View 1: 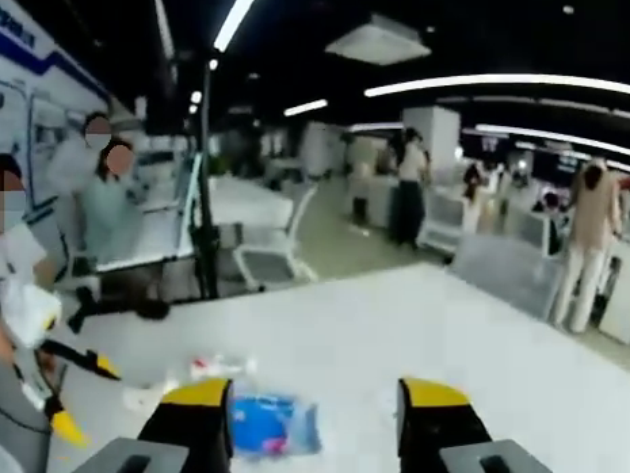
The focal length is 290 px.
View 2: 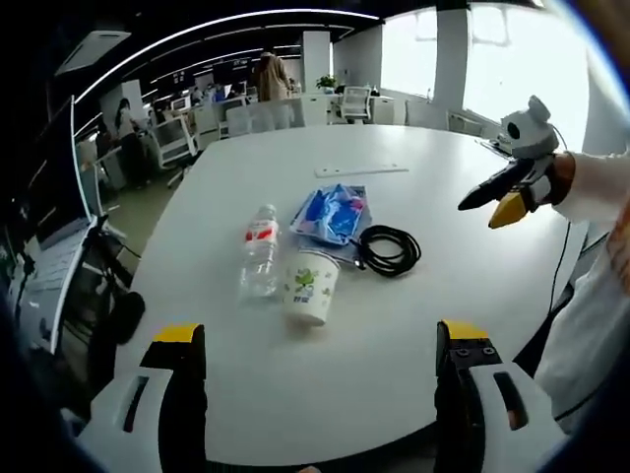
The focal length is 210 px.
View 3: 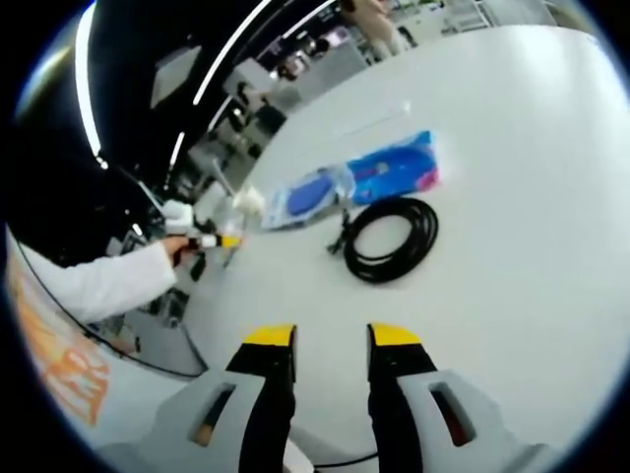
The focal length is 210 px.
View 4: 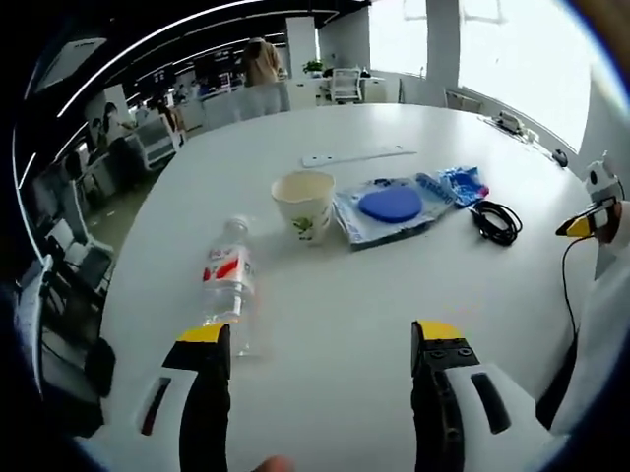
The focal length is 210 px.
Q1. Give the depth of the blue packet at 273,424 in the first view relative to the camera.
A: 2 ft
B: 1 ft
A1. B: 1 ft

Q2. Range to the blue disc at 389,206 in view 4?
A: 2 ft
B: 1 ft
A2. B: 1 ft

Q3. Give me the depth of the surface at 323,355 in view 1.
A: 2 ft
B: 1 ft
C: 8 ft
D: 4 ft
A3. A: 2 ft

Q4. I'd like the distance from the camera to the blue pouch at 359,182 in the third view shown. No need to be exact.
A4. 1 ft

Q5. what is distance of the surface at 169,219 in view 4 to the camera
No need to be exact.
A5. 1 ft

